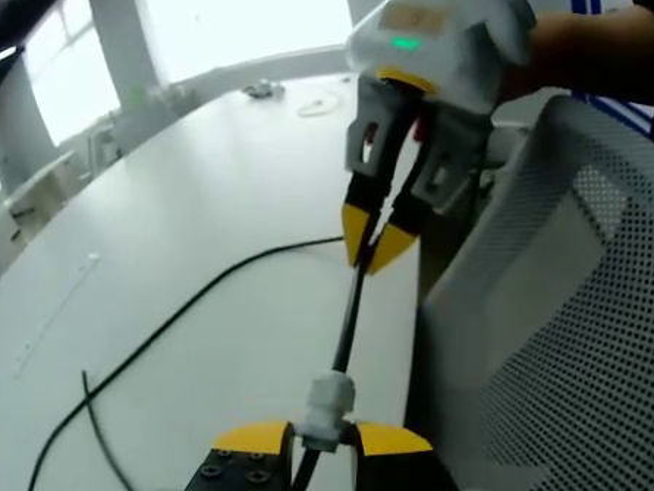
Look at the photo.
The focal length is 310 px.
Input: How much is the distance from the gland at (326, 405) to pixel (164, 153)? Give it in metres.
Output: Roughly 1.066 m in a straight line.
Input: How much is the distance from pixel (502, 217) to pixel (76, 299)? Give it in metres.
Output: Roughly 0.599 m in a straight line.
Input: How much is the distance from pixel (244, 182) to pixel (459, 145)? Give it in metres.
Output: Roughly 0.500 m in a straight line.
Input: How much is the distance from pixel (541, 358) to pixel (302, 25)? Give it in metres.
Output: Roughly 2.339 m in a straight line.
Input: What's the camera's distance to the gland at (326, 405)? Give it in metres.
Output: The depth is 0.111 m.
